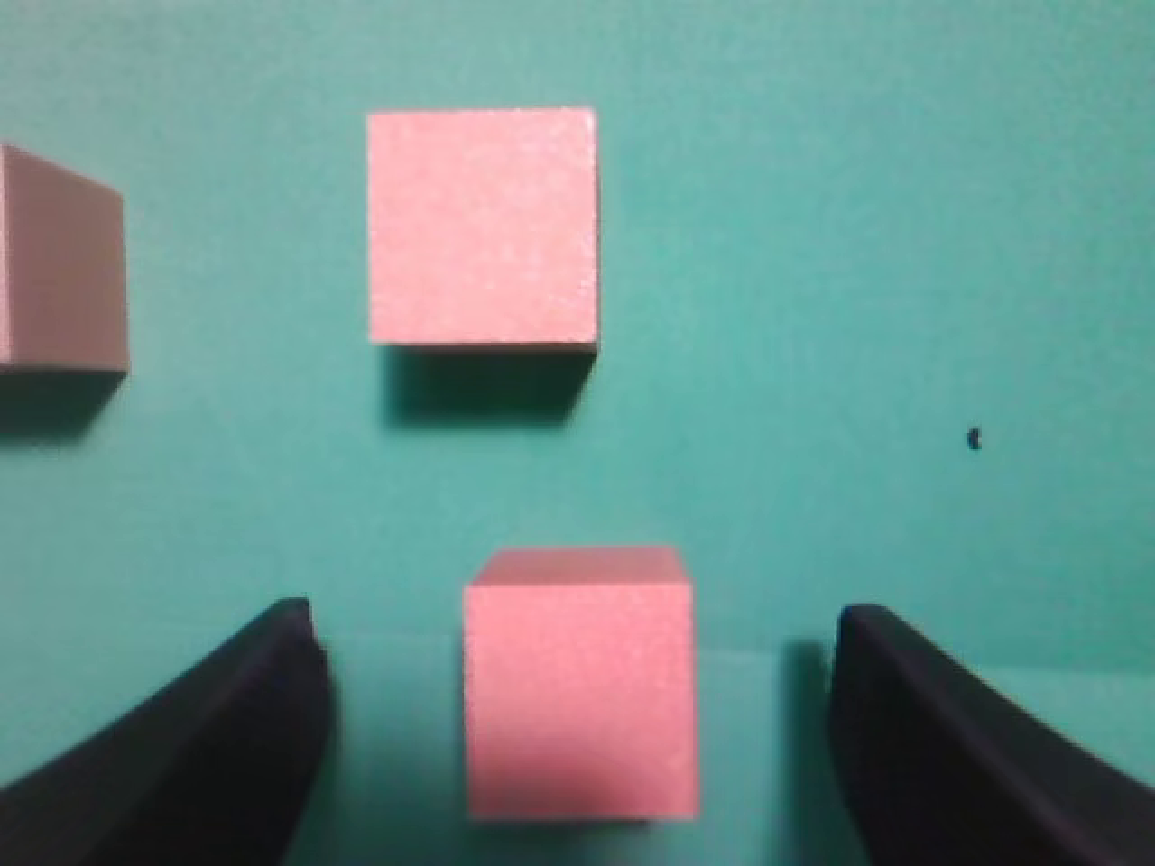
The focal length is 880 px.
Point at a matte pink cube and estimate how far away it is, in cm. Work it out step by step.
Position in the image: (578, 679)
Edge pixels: (577, 549), (582, 820)
Span in pixels = sqrt((582 - 577)^2 + (820 - 549)^2) = 271 px
True span ≈ 3.8 cm
Distance from the camera = focal length * true span / span in pixels = 880 * 3.8 / 271 = 12.3 cm
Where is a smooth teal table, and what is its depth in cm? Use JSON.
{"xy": [867, 271], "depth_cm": 14.3}
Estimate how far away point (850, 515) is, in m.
0.144
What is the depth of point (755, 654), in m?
0.144
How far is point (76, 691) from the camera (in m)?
0.148
